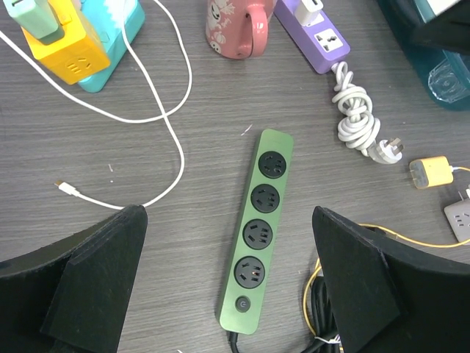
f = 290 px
[request] Relative to the gripper, is the plug at column 307, row 11 on the left? Answer yes or no.
[reply] no
[request] how far ahead along the gripper direction is the socket at column 240, row 301
[reply] Something like 1.8 centimeters.
[request] From this vantage point, how far off is the yellow cube charger at column 431, row 172?
[reply] About 40.4 centimeters from the camera.
[request] Is the yellow cube charger at column 431, row 172 left or right of the robot hand?
[reply] The answer is right.
[request] State the lateral offset of the socket at column 240, row 301 with respect to the gripper tips.
[reply] From here, 0.9 centimeters right.
[request] How much farther forward along the tool axis is the plug at column 307, row 11 than the fingertips?
[reply] Looks like 34.8 centimeters.
